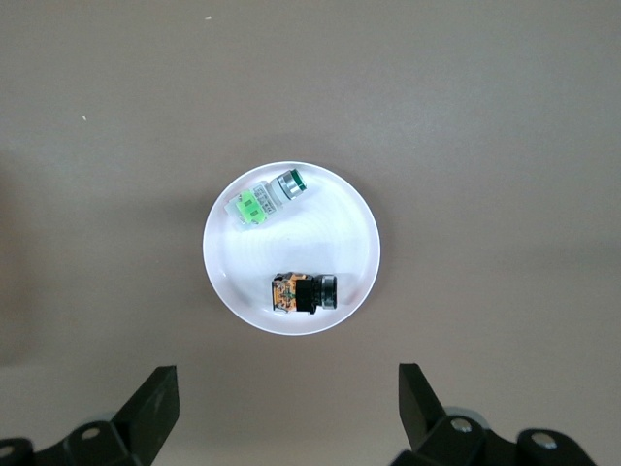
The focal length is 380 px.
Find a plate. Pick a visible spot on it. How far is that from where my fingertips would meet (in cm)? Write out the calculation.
Where the fingertips would meet: pixel (287, 371), depth ~ 16.4 cm
Plate: pixel (324, 232), depth ~ 40.1 cm
Forward = object depth - fingertip depth = 40.1 - 16.4 = 23.7 cm
Right of the fingertips ~ 2.4 cm
Down from the fingertips ~ -6.2 cm
Total distance = sqrt(forward**2 + right**2 + down**2) = sqrt(23.7**2 + 2.4**2 + (-6.2)**2) = 24.6 cm
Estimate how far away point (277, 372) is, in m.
0.436
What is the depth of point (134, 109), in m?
0.389
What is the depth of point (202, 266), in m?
0.418
